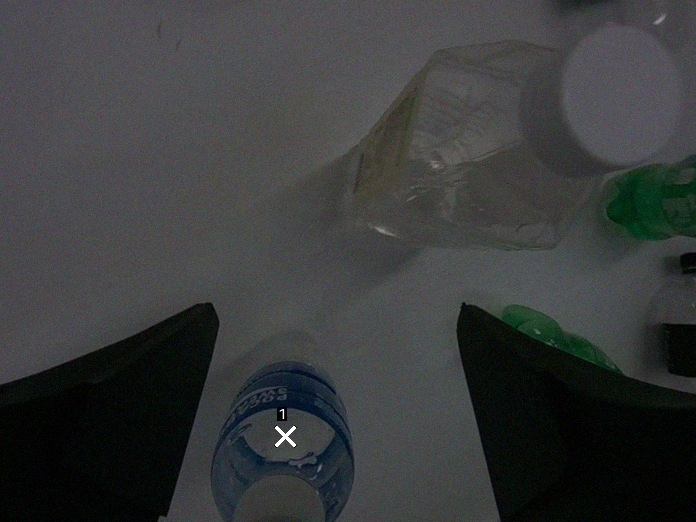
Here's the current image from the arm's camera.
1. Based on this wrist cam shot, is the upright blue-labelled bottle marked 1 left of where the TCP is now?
yes
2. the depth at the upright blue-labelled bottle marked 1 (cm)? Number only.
16.6
